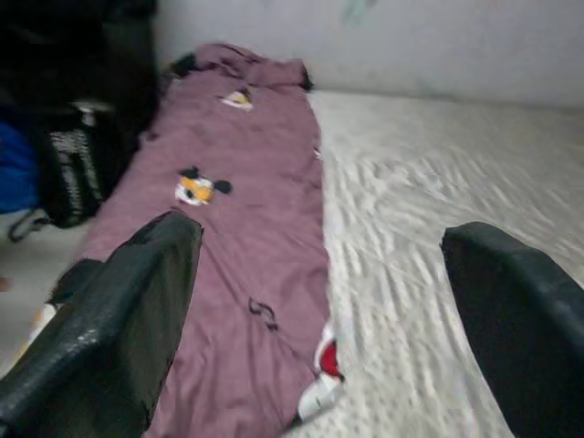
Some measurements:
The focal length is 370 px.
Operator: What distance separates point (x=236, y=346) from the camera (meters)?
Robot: 0.416 meters
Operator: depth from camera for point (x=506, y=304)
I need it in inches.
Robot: 2.9 inches
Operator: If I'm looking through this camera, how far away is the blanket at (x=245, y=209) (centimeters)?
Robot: 69.9 centimeters
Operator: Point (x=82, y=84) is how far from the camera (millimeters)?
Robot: 1013 millimeters
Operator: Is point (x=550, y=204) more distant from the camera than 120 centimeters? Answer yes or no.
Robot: no
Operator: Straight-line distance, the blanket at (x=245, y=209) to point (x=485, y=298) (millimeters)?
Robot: 631 millimeters
